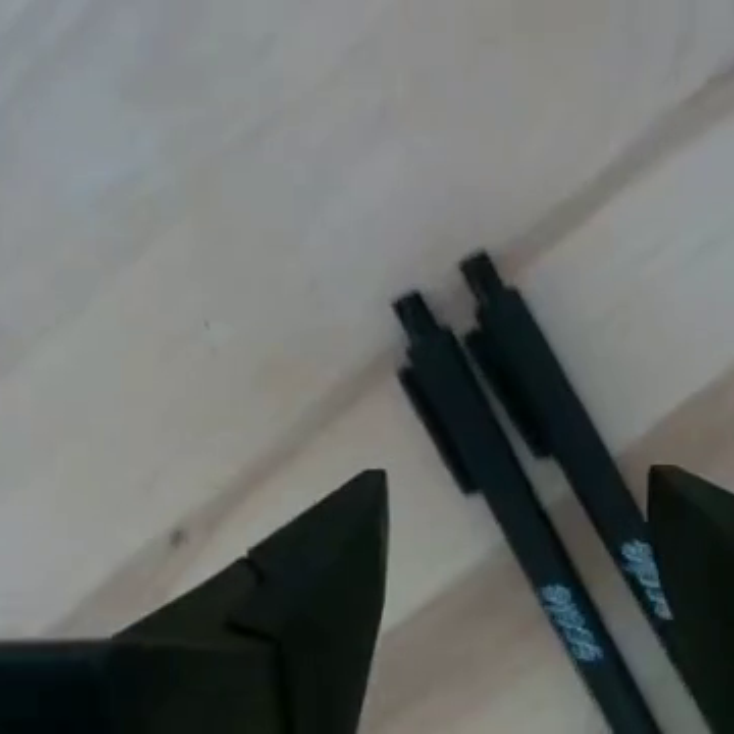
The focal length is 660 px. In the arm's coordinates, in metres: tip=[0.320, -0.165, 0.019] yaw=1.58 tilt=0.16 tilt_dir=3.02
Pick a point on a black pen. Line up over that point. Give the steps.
Black pen: pixel (508, 345)
Going straight down, the gripper lands at: (499, 446)
Error right in the picture: about 0.001 m
Error up in the picture: about 0.021 m
Picture right, in the arm's axes = (cos(yaw), sin(yaw)) = (cos(1.58), sin(1.58)) = (-0.009, 1.000)
Picture up, in the arm's axes = (-sin(yaw), cos(yaw)) = (-1.000, -0.009)
Move = error right * picture right + error up * picture up = 0.001 * (-0.009, 1.000) + 0.021 * (-1.000, -0.009) = (-0.021, 0.001) m
Target = tip + move = (0.320, -0.165) + (-0.021, 0.001) = (0.299, -0.164) m
Distance to move = sqrt((-0.021)^2 + 0.001^2) = 0.021 m
Lined up before moving (within 0.02 m)? 0.021 >= 0.02, so no
